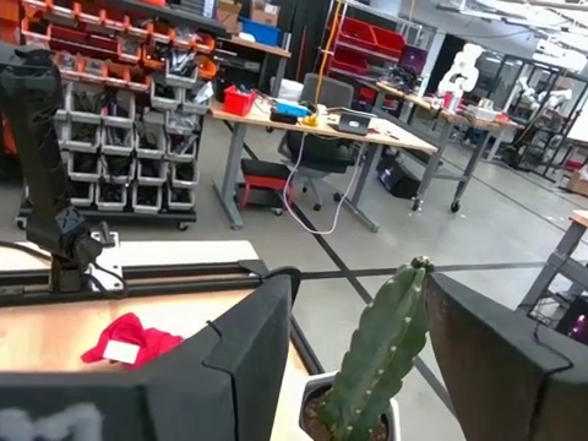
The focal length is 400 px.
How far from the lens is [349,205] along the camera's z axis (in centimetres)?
344.3

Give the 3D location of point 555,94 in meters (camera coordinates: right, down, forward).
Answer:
(3.578, -1.720, 5.166)

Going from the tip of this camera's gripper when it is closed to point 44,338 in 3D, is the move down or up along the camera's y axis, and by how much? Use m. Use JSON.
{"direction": "down", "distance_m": 0.163}

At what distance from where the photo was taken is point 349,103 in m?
3.12

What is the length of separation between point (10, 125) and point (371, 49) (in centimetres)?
526.5

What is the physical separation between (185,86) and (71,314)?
1700mm

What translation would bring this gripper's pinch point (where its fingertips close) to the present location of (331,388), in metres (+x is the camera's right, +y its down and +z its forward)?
(0.027, 0.181, 0.359)

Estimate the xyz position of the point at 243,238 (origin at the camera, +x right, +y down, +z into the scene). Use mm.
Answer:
(-327, 116, 2609)

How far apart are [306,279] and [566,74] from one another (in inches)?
197.46

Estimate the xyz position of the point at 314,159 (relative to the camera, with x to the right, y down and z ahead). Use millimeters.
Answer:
(163, -475, 3104)

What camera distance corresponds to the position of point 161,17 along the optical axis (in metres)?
1.98

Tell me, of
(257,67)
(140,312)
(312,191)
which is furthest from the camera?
(257,67)

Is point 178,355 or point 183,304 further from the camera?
point 183,304

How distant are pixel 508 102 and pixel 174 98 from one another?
5.03 m

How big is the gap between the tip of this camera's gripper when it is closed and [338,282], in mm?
2365

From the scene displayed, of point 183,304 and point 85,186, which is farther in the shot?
point 85,186

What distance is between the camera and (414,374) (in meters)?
1.92

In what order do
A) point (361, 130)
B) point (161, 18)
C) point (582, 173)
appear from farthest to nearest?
1. point (582, 173)
2. point (361, 130)
3. point (161, 18)

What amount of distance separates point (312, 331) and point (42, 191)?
1.59m

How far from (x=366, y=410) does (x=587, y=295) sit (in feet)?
7.54

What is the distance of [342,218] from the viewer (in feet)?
10.65

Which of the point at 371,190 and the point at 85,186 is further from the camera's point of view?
the point at 371,190

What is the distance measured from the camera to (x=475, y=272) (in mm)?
3001

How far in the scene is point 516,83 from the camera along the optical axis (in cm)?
526.7

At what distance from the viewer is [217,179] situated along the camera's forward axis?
332.0cm

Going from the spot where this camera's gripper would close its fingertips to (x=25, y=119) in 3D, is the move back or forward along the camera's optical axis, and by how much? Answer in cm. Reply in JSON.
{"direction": "forward", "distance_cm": 39.7}

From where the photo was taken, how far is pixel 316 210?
3.29 metres
